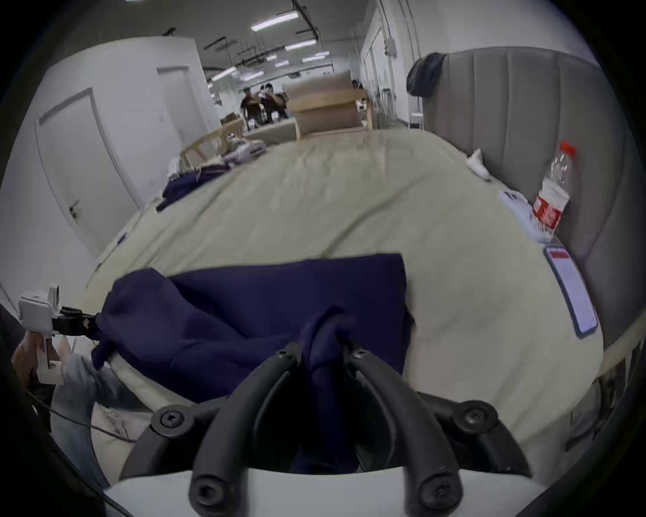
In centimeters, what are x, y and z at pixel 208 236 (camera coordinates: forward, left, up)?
(36.2, 24.6, 4.8)

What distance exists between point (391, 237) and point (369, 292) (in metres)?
0.119

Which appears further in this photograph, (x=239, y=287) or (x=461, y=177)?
(x=461, y=177)

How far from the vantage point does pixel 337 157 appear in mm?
537

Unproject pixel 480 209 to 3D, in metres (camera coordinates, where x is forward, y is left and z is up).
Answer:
(0.260, -0.283, 0.088)

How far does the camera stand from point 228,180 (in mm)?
615

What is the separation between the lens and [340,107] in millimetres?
898

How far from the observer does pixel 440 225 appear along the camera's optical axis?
254mm

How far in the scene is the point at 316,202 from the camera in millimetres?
360

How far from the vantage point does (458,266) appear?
19.9 cm

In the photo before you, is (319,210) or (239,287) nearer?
(239,287)

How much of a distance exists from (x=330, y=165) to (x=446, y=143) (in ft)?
1.554

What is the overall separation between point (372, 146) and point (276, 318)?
0.632 metres

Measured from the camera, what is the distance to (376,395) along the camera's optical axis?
59mm

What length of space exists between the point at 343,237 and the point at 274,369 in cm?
22.1

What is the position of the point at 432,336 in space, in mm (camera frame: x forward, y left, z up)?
(154, -104, -73)

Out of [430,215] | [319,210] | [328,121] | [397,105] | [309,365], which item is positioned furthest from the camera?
[397,105]

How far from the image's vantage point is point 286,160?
2.024 ft

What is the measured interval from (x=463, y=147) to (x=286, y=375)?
754mm

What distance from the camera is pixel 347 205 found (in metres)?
0.331

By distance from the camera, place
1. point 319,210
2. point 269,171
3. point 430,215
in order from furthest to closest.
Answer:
point 269,171
point 319,210
point 430,215

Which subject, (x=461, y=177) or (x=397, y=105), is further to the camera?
(x=397, y=105)

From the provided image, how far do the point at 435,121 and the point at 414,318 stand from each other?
0.858 metres
